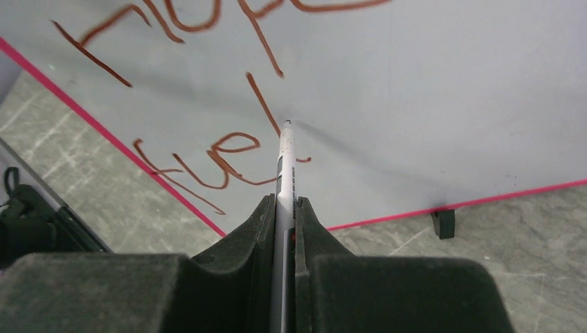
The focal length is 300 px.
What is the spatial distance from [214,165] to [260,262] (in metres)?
0.152

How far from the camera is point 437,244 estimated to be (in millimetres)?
293

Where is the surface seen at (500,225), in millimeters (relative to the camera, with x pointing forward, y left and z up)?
(280, -190, -57)

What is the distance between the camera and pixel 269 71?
163 mm

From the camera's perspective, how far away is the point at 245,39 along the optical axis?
0.149 metres

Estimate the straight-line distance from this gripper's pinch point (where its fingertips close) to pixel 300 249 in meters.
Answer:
0.066

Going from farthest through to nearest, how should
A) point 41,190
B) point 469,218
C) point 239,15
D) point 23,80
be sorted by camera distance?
point 23,80
point 41,190
point 469,218
point 239,15

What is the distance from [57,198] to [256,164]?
1.294 ft

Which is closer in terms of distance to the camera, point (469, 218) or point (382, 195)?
point (382, 195)

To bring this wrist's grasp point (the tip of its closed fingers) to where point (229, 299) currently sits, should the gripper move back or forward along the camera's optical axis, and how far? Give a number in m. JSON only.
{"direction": "back", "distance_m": 0.098}

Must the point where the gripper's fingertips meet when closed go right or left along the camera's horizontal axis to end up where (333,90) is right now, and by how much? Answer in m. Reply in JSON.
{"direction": "right", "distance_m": 0.026}

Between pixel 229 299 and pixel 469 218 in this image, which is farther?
pixel 469 218

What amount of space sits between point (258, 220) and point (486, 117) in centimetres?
16.8

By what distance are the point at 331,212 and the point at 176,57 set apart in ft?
0.601

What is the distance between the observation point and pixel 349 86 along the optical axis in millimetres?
172

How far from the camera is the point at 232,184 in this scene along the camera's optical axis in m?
0.241

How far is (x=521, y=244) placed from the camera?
0.273 m

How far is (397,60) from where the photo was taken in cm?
16.0

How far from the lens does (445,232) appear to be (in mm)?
271

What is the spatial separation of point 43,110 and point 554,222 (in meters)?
0.689

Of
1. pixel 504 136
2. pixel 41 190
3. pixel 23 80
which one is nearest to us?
pixel 504 136

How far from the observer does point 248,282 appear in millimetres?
65

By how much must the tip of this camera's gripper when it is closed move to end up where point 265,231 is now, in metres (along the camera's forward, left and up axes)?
(-0.051, 0.005, -0.003)

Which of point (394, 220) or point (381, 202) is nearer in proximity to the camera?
point (381, 202)

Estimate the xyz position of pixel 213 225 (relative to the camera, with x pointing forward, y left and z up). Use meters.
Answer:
(0.288, 0.082, -0.057)

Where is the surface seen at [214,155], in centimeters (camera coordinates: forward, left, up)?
(21.4, 6.0, 0.7)

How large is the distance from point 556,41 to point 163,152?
0.791ft
